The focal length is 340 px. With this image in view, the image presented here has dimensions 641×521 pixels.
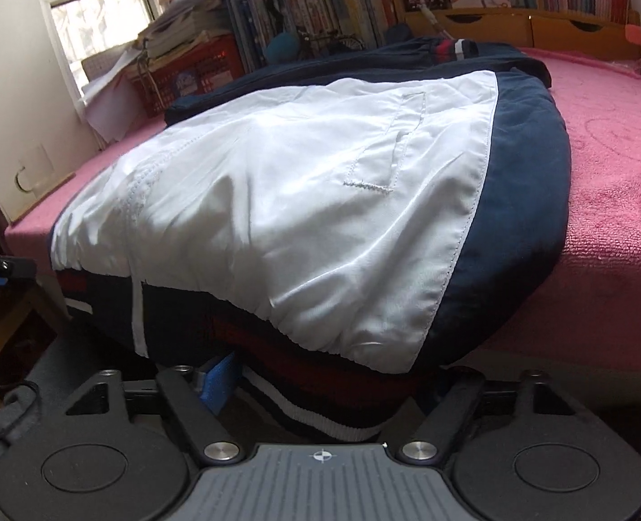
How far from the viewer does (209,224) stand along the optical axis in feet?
0.466

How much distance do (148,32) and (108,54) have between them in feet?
0.564

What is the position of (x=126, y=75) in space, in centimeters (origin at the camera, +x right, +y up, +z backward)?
(-55.6, 53.9, -74.8)

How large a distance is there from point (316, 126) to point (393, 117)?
0.051 meters

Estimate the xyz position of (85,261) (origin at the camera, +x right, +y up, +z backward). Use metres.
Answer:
(-0.172, 0.001, -0.205)

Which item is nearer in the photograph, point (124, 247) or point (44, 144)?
point (124, 247)

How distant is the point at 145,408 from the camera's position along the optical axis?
0.250 ft

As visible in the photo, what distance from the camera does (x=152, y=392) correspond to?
7.8cm

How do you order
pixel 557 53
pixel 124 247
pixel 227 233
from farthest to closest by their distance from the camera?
1. pixel 557 53
2. pixel 124 247
3. pixel 227 233

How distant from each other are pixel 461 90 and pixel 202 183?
17.8cm

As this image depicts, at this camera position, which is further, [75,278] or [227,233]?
[75,278]

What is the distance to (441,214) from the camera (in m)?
0.111

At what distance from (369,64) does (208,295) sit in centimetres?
30.9

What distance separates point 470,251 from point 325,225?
0.052m

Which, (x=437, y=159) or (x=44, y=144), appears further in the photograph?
(x=44, y=144)

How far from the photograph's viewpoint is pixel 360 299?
4.23 inches

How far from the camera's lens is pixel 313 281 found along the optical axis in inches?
4.51

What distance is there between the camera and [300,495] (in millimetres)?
45

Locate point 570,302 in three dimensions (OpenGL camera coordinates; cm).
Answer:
(8.6, -1.4, -9.3)

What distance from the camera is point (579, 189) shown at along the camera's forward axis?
4.25 inches

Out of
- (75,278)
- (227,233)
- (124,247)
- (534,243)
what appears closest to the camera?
(534,243)

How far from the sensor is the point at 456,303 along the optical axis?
0.325 feet
